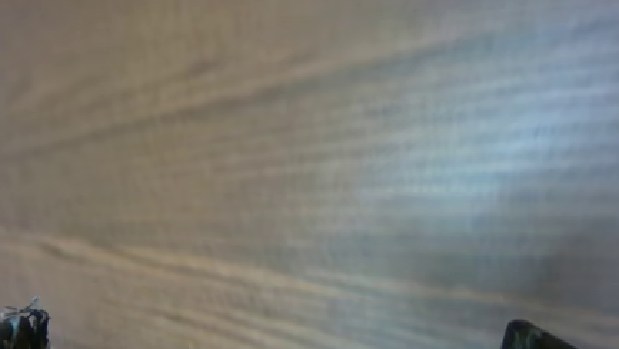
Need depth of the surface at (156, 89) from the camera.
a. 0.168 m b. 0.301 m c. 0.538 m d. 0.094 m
b
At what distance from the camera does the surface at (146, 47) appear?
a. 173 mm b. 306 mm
b
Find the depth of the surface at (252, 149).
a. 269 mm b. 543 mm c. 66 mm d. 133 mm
a
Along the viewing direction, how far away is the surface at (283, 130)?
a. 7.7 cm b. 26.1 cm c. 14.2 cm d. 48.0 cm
b
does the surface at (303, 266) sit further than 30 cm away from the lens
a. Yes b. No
b
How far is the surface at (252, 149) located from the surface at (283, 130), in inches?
0.9 in
